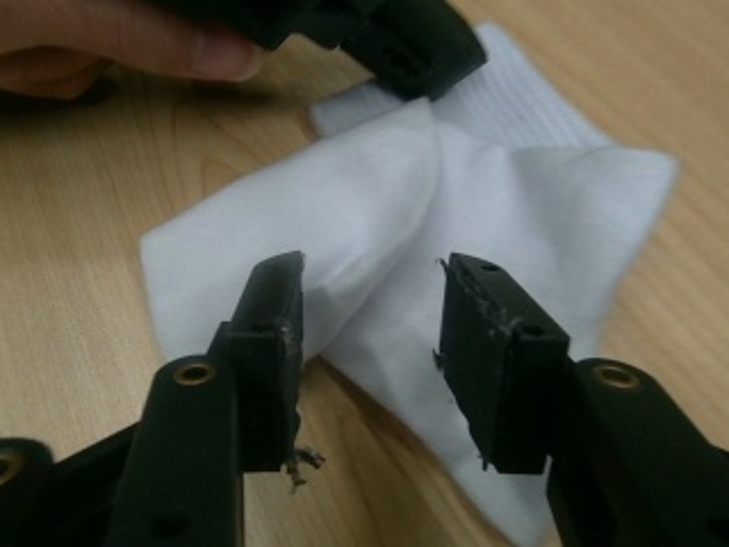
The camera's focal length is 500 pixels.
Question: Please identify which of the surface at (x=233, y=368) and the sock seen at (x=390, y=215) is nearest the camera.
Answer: The surface at (x=233, y=368).

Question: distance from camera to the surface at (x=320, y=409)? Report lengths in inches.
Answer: Approximately 4.9in.

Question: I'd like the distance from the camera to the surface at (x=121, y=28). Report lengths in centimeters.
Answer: Approximately 11.0cm.

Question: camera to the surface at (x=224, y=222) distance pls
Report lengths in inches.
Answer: Approximately 5.0in.

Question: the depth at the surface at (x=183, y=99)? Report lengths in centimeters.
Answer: Approximately 16.7cm.

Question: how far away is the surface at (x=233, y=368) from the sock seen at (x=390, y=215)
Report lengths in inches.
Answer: Approximately 2.6in.

